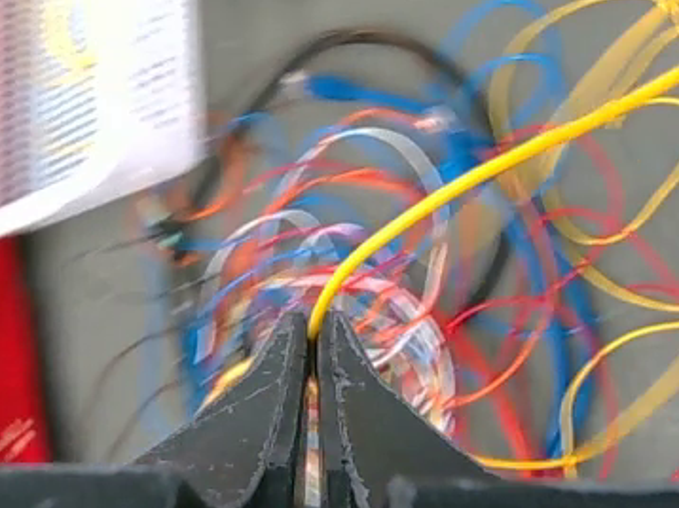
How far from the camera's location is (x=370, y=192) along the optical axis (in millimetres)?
426

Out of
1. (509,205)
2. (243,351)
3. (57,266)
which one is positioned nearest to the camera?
(509,205)

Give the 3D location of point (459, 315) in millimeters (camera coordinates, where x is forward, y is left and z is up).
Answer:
(380, -61, -31)

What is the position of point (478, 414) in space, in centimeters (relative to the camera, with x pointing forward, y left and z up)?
(37.1, -6.9, -7.9)

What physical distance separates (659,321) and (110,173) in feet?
0.96

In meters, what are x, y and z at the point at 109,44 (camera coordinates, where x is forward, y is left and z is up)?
(0.412, 0.130, 0.118)

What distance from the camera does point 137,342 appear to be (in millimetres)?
530

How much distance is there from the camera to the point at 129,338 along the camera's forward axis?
53.4cm

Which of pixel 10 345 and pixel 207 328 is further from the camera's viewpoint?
pixel 10 345

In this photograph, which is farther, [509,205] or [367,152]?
[367,152]

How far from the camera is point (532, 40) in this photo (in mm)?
379

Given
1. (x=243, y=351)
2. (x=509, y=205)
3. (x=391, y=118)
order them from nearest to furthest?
(x=509, y=205), (x=391, y=118), (x=243, y=351)

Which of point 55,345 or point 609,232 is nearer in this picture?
point 609,232

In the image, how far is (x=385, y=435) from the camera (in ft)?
0.28

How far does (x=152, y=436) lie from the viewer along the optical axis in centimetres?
51.0

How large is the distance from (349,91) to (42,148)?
31.4 cm

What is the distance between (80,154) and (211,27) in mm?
155

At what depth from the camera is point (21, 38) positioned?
0.63 metres

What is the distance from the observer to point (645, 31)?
34.6 centimetres

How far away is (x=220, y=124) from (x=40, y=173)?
20.0cm

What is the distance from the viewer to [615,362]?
338 millimetres

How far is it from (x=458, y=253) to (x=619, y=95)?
0.360 feet

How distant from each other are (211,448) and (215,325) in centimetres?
40.5
